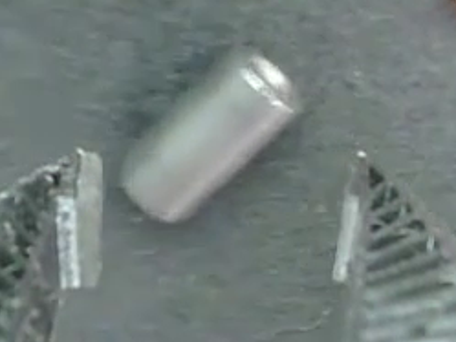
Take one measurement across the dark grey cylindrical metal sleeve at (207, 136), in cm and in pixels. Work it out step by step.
Actual size ≈ 1.9 cm
Opposite edges: (175, 104), (239, 167)
Apparent size = √((239 − 175)² + (167 − 104)²) = 90 px
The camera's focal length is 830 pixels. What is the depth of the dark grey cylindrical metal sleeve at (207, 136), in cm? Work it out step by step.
Depth = focal length × actual size / apparent size = 830 × 1.9 / 90 = 17.5 cm
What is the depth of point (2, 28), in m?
0.178
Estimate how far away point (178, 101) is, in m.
0.176
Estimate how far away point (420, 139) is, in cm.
17.1
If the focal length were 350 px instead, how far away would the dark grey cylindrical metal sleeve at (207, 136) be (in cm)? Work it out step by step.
Depth = focal length × actual size / apparent size = 350 × 1.9 / 90 = 7.4 cm
